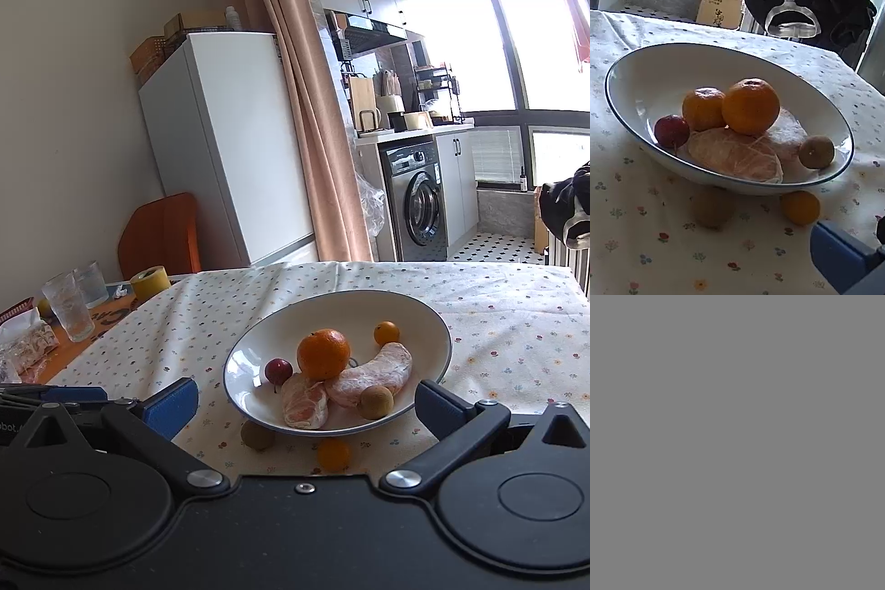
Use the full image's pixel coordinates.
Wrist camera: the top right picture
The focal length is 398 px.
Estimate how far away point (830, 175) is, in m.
0.260
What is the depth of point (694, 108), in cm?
30.5
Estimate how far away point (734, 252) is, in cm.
23.7
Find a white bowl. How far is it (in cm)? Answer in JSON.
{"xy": [641, 81], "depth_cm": 33.7}
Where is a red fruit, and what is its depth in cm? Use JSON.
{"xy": [672, 131], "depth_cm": 28.8}
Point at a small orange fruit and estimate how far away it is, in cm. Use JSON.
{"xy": [799, 207], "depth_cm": 26.2}
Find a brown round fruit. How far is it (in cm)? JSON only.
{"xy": [817, 153], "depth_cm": 28.2}
